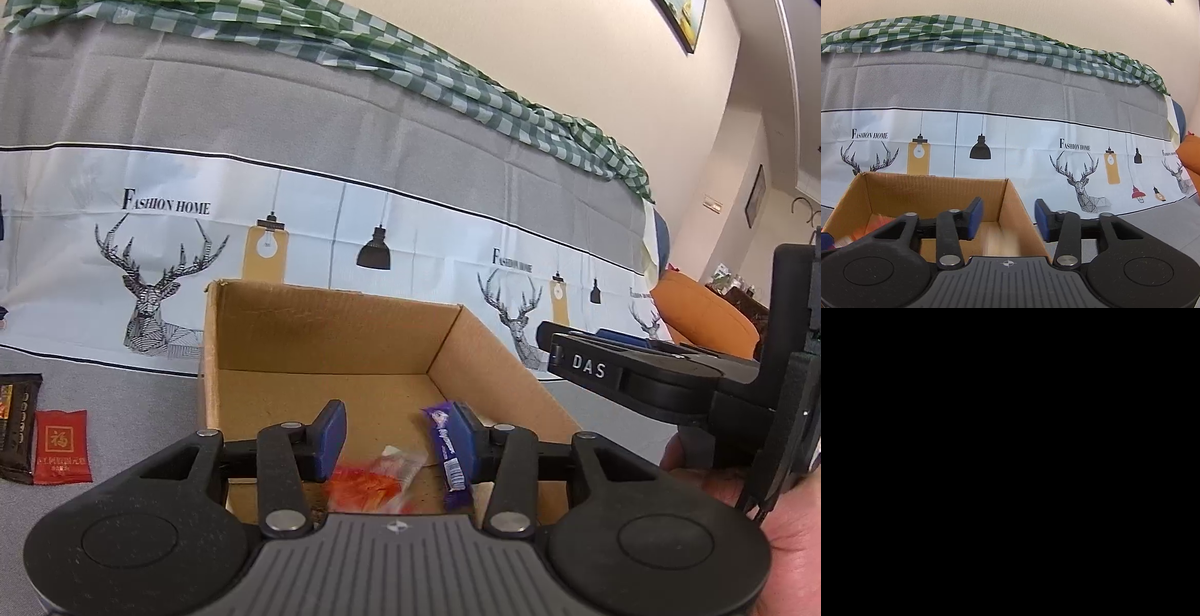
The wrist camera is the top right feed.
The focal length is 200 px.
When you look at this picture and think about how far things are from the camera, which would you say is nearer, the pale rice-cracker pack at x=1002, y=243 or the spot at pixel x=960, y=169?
the pale rice-cracker pack at x=1002, y=243
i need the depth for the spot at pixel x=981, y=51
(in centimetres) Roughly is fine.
50 cm
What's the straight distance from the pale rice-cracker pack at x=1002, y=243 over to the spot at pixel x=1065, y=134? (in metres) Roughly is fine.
0.39 m
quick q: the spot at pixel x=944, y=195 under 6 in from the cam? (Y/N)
N
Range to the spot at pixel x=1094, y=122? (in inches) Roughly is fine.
25 in
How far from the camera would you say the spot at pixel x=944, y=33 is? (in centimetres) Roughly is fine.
45 cm
